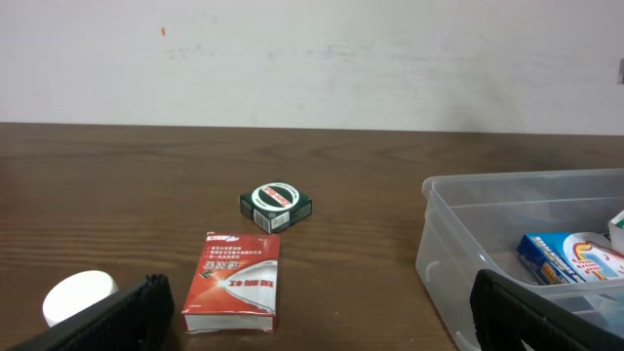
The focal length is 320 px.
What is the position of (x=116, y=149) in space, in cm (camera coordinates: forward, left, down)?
(51.0, 32.3, -4.4)

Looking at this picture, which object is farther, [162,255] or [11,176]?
[11,176]

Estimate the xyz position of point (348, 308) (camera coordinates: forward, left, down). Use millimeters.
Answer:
(282, -30, 118)

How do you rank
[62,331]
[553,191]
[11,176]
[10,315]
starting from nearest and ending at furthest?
[62,331]
[10,315]
[553,191]
[11,176]

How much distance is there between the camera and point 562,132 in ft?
2.15

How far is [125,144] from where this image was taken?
0.53m

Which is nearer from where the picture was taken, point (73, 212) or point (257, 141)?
point (73, 212)

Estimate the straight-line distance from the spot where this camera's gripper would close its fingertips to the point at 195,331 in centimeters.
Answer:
20.2

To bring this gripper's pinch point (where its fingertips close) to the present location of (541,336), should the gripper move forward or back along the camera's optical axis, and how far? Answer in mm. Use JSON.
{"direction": "back", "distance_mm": 25}

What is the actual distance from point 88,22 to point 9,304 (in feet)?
1.47

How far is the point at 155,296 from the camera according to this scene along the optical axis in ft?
0.27

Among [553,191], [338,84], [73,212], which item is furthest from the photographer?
[338,84]

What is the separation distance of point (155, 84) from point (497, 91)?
63.7 cm

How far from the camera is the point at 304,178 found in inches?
18.22

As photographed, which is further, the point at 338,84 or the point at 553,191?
the point at 338,84

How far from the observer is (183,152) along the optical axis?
51.5 centimetres

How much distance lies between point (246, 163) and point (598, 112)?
27.77 inches

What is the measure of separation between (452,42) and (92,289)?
0.61 metres

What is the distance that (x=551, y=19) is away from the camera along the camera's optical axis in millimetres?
542

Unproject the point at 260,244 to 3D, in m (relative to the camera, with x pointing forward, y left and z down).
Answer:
(0.301, 0.052, 0.064)

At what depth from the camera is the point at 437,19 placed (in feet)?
1.75

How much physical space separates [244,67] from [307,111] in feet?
0.45

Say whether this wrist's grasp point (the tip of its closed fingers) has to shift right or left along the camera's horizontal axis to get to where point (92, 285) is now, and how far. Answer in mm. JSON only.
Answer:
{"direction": "left", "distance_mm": 117}

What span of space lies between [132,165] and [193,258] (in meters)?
0.24

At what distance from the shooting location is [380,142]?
581mm

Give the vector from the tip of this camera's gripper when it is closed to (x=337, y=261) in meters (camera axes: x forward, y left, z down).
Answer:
(0.234, -0.024, 0.055)

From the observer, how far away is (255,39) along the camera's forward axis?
53.5 cm
